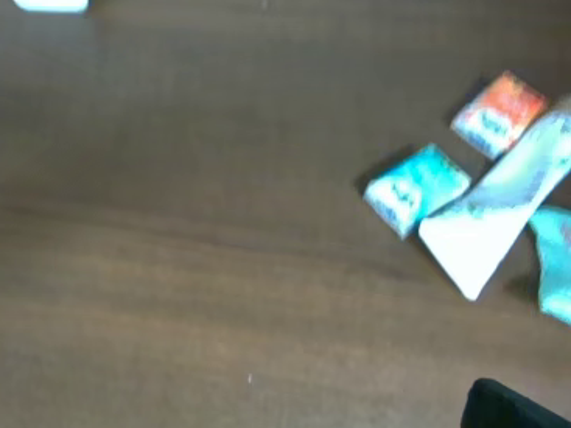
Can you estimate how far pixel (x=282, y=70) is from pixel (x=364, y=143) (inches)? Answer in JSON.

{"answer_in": 4.7}

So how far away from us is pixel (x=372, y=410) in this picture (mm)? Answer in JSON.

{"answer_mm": 399}

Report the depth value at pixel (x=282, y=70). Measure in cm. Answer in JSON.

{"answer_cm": 54.7}

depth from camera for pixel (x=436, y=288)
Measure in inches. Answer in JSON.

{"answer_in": 17.9}

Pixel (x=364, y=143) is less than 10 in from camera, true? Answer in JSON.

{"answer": false}

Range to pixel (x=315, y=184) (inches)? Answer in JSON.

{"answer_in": 19.1}

